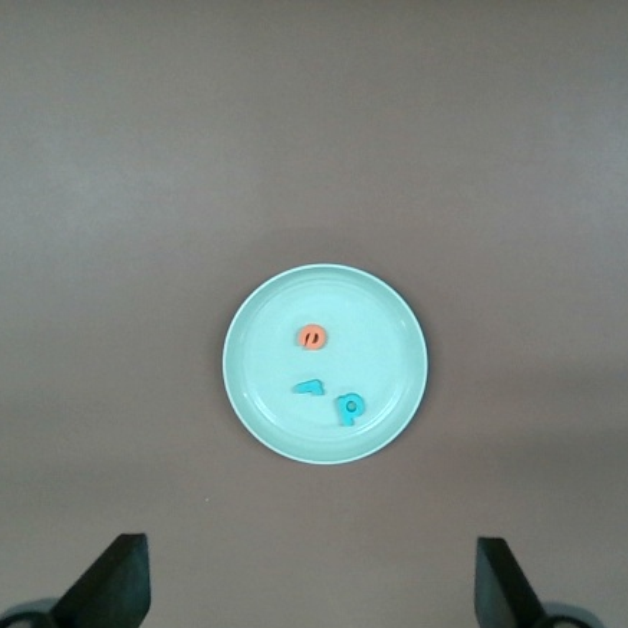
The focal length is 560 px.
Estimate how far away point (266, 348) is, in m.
0.558
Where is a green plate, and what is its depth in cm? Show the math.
Pixel: (268, 410)
Opposite edges: (223, 364), (428, 364)
Span in pixels = 428 - 223 = 205 px
Physical span ≈ 20.0 cm
Depth = focal length × physical span / span in pixels = 560 × 20.0 / 205 = 54.6 cm
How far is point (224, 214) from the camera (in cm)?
54.4
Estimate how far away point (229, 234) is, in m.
0.547
